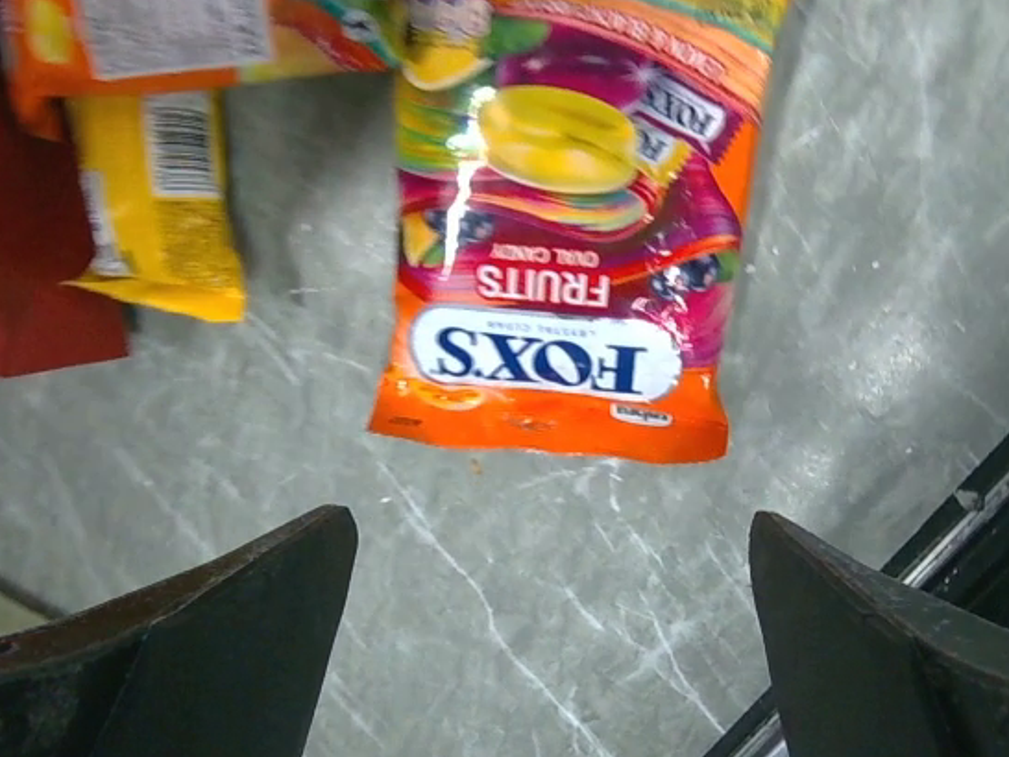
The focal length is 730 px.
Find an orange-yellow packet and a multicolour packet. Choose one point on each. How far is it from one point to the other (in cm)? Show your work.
Orange-yellow packet: at (72, 45), depth ≈ 22.8 cm
Multicolour packet: at (577, 132), depth ≈ 22.8 cm
Difference across the image ≈ 16.3 cm
Depth difference = 22.8 − 22.8 = 0.0 cm
Total distance = √(difference across the image² + depth difference²) = √(16.3² + 0.0²) = 16.3 cm
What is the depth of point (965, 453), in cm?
28.0
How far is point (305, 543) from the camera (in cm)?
13.2
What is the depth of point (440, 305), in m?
0.257
